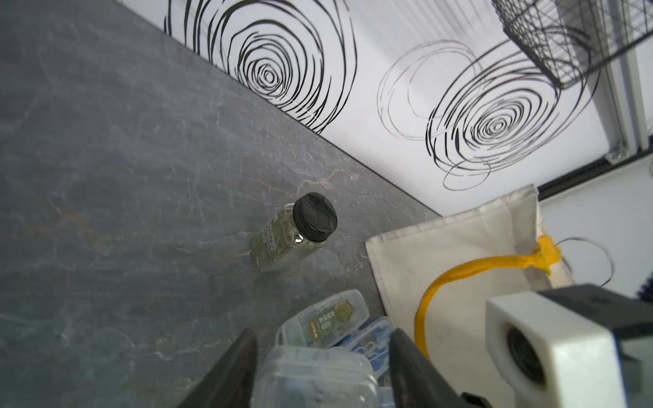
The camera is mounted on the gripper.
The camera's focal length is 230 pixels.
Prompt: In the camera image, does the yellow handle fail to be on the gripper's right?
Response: No.

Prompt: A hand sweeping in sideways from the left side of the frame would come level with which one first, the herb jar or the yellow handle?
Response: The herb jar.

